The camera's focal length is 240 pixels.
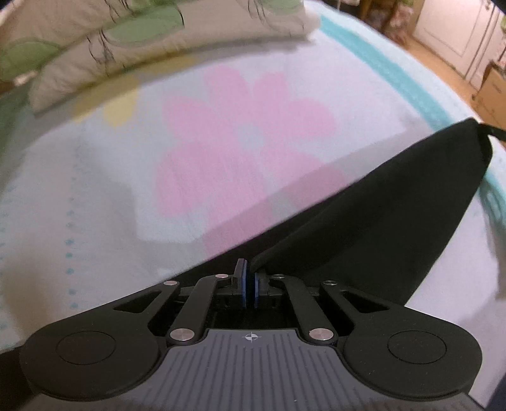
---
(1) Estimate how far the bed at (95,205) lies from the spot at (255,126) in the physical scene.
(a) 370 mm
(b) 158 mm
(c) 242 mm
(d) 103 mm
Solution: (b)
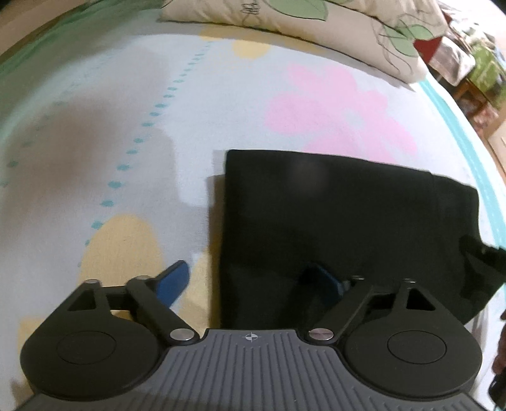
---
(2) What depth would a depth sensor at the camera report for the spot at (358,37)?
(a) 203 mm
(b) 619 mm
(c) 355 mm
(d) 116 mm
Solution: (c)
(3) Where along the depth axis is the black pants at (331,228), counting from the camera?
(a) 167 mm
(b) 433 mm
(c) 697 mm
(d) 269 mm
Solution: (a)
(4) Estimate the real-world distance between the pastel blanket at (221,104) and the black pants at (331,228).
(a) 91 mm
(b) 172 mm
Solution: (b)
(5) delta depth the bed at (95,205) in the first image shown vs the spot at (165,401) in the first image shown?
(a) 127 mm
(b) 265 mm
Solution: (a)
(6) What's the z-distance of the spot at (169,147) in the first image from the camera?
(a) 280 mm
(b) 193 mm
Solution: (b)
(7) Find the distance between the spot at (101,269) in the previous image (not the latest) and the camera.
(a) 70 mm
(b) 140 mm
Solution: (b)
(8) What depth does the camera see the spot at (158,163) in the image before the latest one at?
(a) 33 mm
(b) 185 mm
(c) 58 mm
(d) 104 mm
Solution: (b)
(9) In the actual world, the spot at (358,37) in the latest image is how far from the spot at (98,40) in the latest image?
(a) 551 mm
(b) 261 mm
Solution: (a)
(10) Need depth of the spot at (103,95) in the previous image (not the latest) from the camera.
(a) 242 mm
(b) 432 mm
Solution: (a)
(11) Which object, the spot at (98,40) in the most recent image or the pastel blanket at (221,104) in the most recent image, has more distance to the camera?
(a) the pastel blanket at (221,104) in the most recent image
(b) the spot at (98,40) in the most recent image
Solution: (b)
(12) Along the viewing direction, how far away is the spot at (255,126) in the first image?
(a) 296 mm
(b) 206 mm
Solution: (b)
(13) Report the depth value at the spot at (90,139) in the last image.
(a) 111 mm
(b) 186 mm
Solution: (b)
